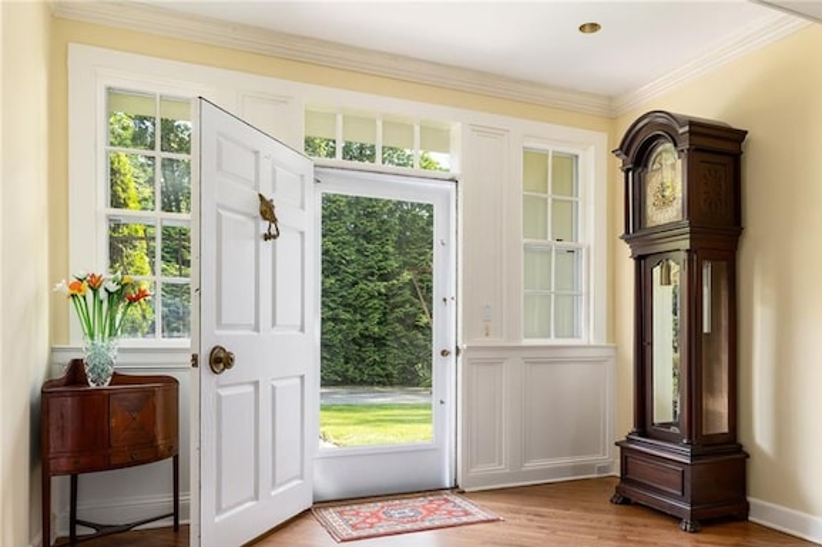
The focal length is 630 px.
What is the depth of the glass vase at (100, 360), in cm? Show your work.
Endpoints: (100, 340), (100, 387)
Physical span ~ 23.3 cm
Span in pixels = 387 - 340 = 47 px
Depth = focal length * physical span / span in pixels = 630 * 23.3 / 47 = 312.3 cm
